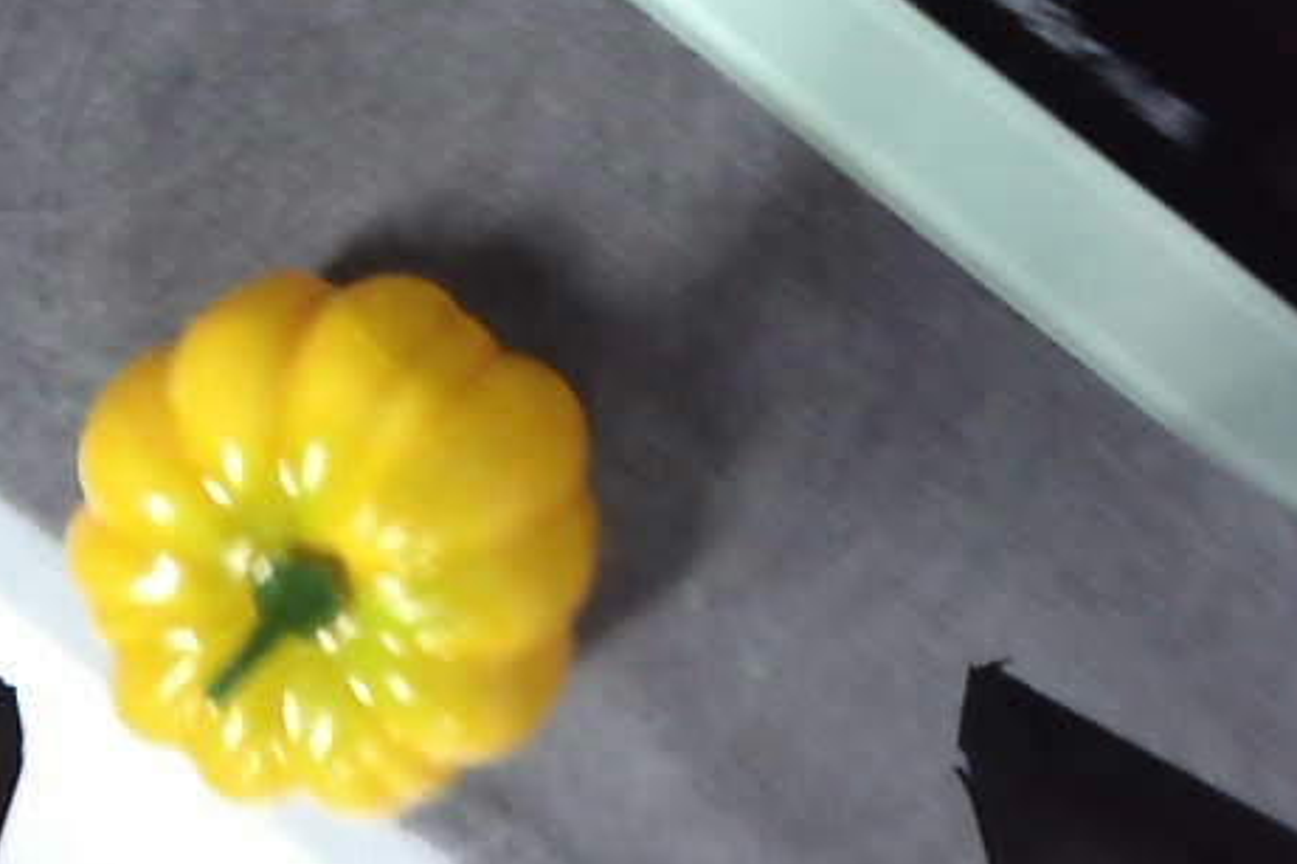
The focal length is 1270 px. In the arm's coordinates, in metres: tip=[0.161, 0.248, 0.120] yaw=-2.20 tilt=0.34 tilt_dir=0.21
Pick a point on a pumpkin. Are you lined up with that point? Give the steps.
Pumpkin: at (330, 536)
Spot straight below the gripper: (640, 501)
Gap right in the picture ≈ -0.036 m
Gap up in the picture ≈ 0.004 m
Picture right, in the arm's axes = (cos(yaw), sin(yaw)) = (cos(-2.20), sin(-2.20)) = (-0.589, -0.808)
Picture up, in the arm's axes = (-sin(yaw), cos(yaw)) = (0.808, -0.589)
Move = gap right × picture right + gap up × picture up = -0.036 × (-0.589, -0.808) + 0.004 × (0.808, -0.589) = (0.024, 0.027) m
Target = tip + move = (0.161, 0.248) + (0.024, 0.027) = (0.185, 0.275) m
Length of the move = √(0.024² + 0.027²) = 0.036 m
Lined up (within 0.02 m)? 0.036 ≥ 0.02, so no
